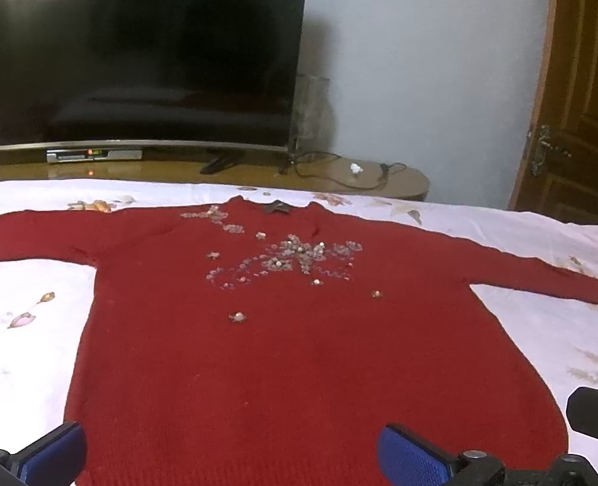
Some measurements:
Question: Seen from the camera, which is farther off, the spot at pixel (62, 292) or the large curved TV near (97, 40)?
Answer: The large curved TV near (97, 40) sits farther back.

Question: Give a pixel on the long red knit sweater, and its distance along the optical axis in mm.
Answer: (293, 373), 344 millimetres

